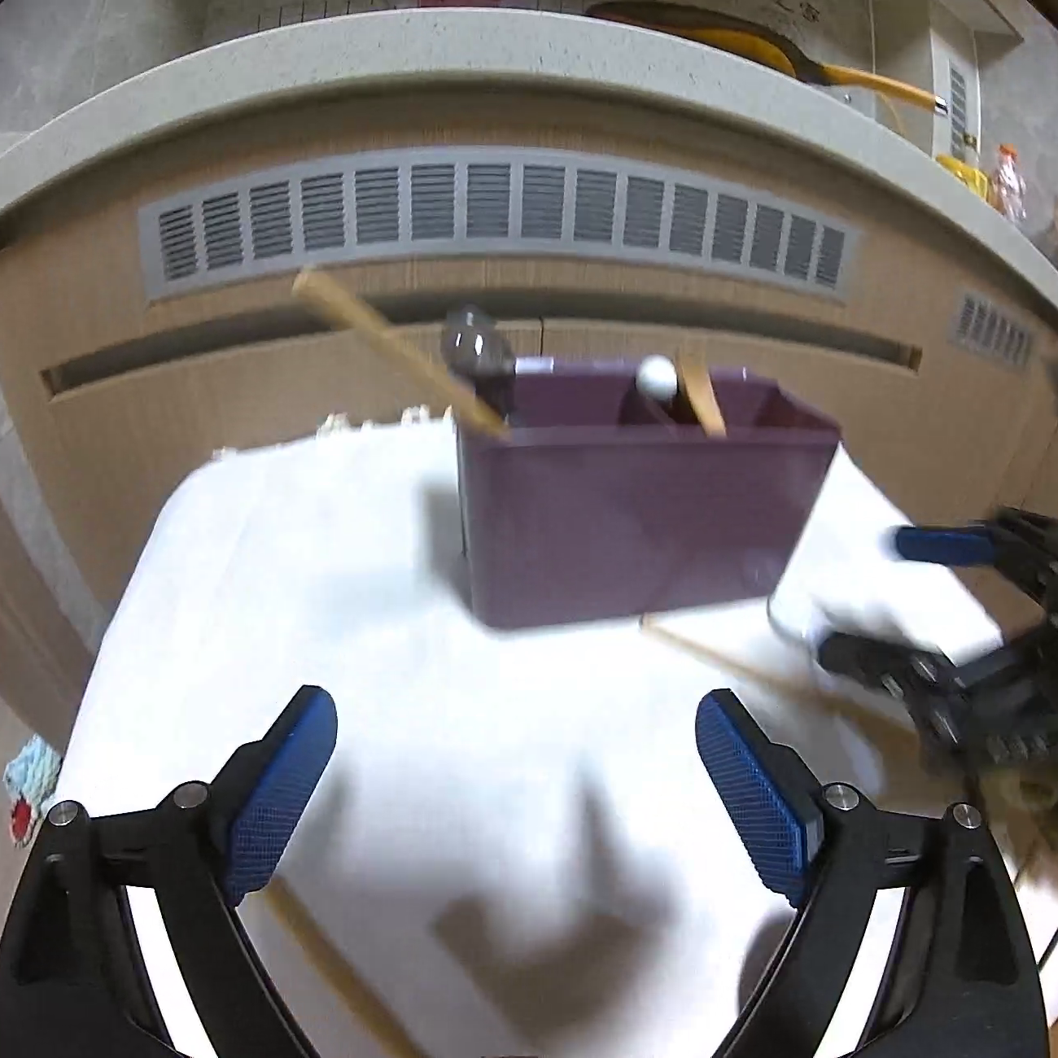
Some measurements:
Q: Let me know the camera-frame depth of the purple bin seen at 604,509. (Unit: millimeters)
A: 201
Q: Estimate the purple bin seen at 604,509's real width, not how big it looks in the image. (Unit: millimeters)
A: 109
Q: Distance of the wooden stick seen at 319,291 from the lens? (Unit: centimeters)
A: 10.3
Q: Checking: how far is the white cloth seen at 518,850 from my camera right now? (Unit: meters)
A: 0.161
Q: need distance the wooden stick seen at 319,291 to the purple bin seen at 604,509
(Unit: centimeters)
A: 13.7
